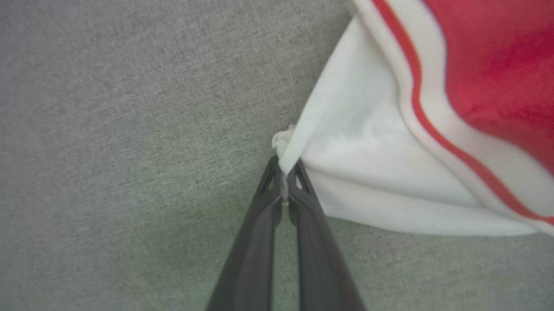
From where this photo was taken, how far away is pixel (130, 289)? ~4.2 inches
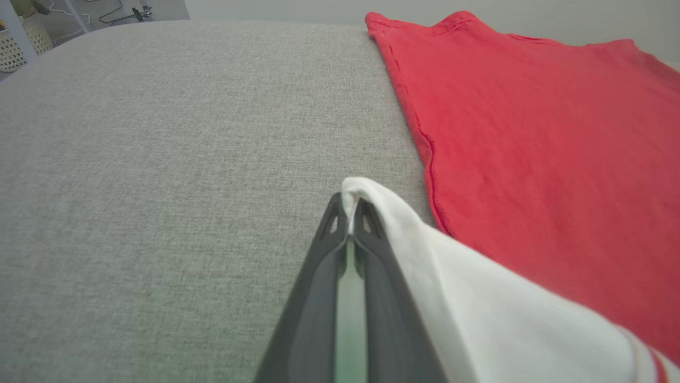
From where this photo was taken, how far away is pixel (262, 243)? ~4.6 inches
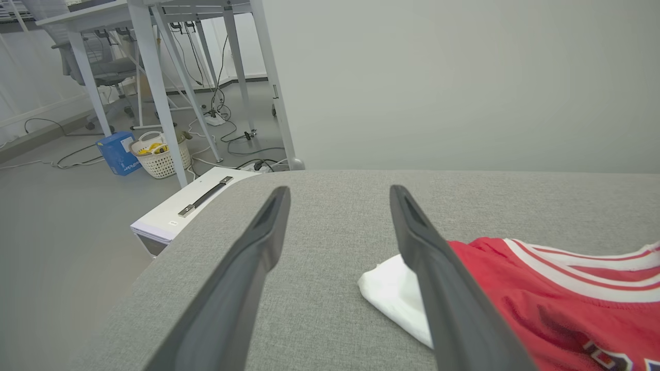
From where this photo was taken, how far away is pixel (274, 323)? ~8.6 inches
